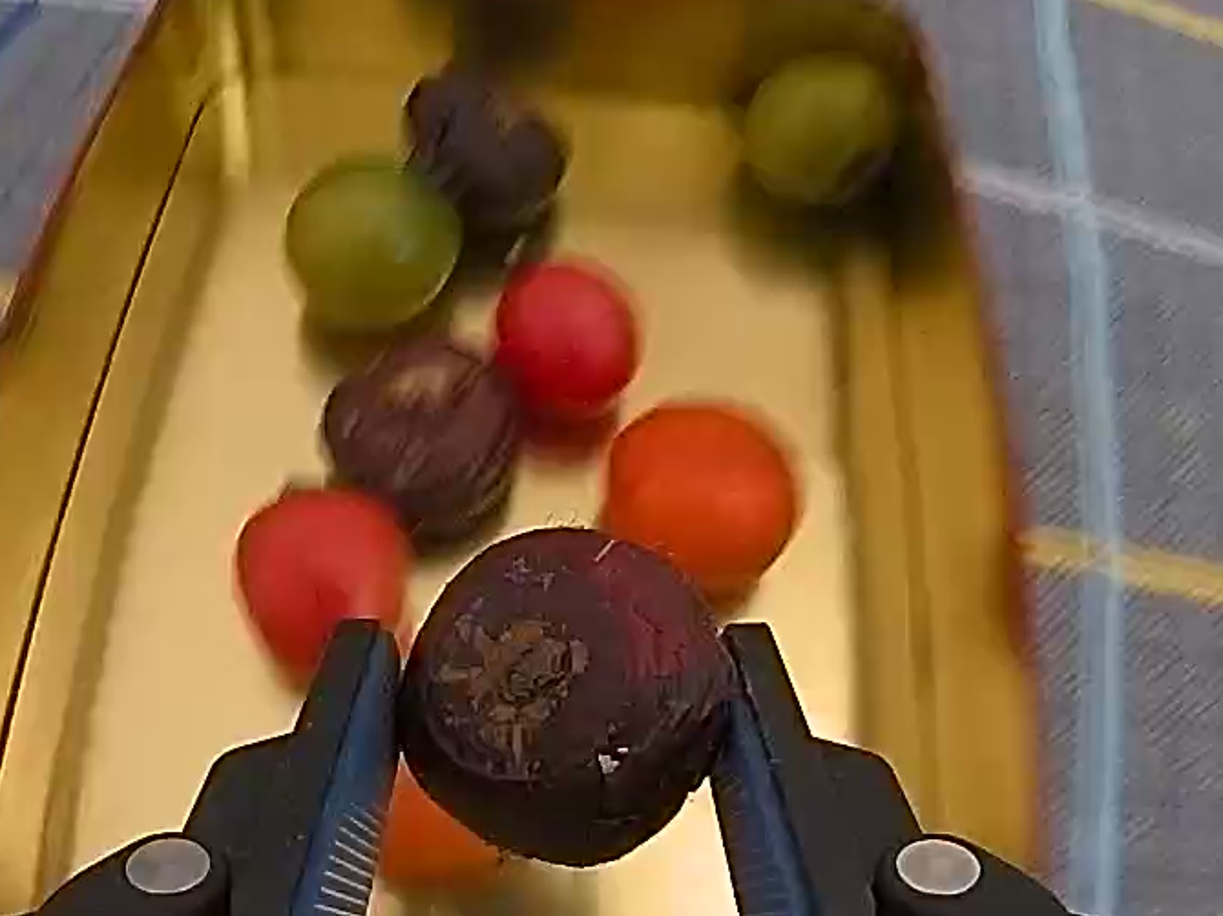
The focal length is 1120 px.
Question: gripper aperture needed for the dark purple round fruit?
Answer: That'd be about 1.3 inches.

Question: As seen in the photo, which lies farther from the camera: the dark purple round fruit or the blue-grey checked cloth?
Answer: The blue-grey checked cloth is more distant.

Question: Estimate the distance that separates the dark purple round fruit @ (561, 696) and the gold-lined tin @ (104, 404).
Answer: About 6.1 inches apart.

